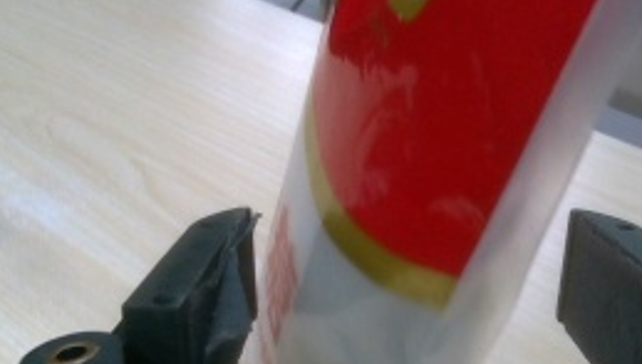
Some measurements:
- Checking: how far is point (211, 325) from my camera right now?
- Point (211, 325) sits about 80 mm away.
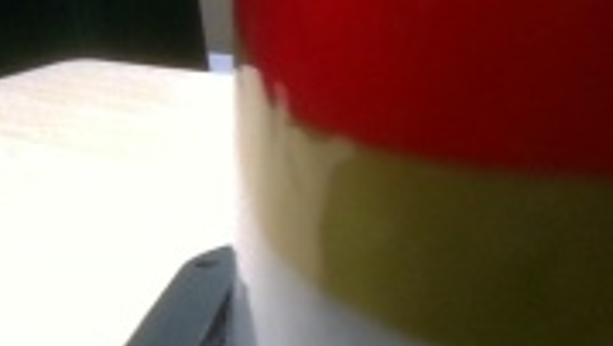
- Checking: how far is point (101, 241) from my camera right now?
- Point (101, 241) sits about 346 mm away.
